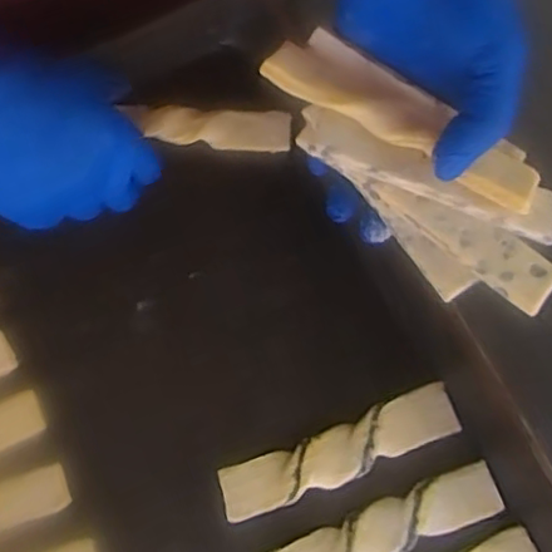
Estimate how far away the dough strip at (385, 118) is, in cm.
34.5
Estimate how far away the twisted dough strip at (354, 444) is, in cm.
42.9
